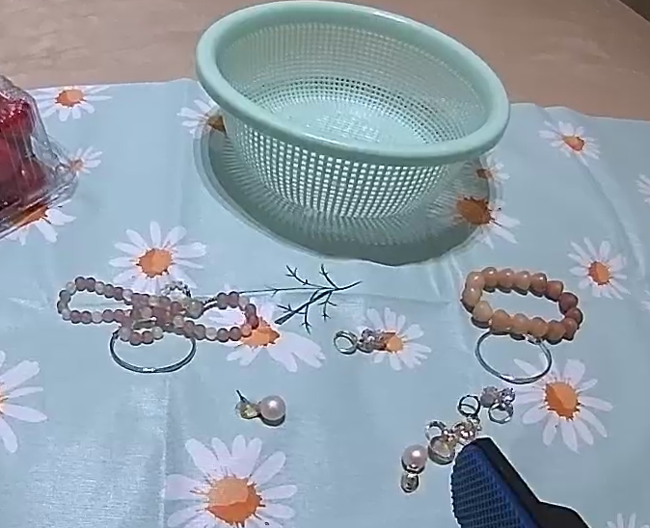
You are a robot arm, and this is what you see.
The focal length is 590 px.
(1) depth from camera for point (643, 312)
Tell me briefly.
Solution: From the lens, point (643, 312) is about 14.3 in away.
(2) depth from camera for point (538, 420)
Tell me briefly.
Solution: From the lens, point (538, 420) is about 11.6 in away.
(3) depth from camera for point (380, 212)
Tell me briefly.
Solution: From the lens, point (380, 212) is about 14.5 in away.
(4) depth from camera for point (137, 279)
Tell me briefly.
Solution: From the lens, point (137, 279) is about 12.7 in away.
(5) depth from camera for point (599, 281)
Tell me briefly.
Solution: From the lens, point (599, 281) is about 14.9 in away.
(6) depth from camera for point (40, 153)
Tell me briefly.
Solution: From the lens, point (40, 153) is about 14.0 in away.
(7) What's the distance to point (224, 399) from the camera position? Tell me briefly.
Solution: In camera coordinates, point (224, 399) has a depth of 10.9 in.
